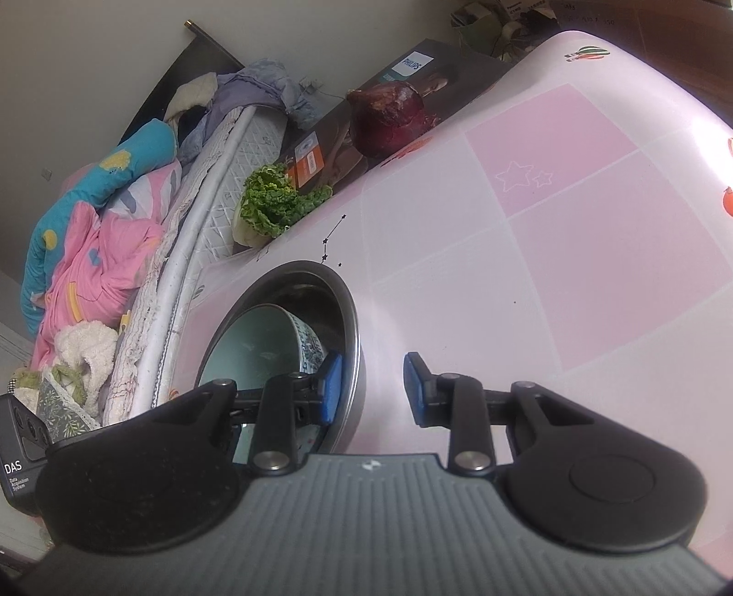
From the viewpoint of this photo, the steel bowl @ (320, 284) is 18.8 cm away.
Seen from the camera, the point at (637, 344) lies at a depth of 11.3 cm.
The distance from the camera to the ceramic bowl @ (256, 343) is 19.5 cm.
Measured point to point, the point at (294, 57) and the steel bowl @ (320, 284) are 156.9 cm apart.
In this image, the depth of the point at (106, 347) is roughly 51.3 cm.
In camera coordinates, the point at (294, 57) has a depth of 131.9 cm.
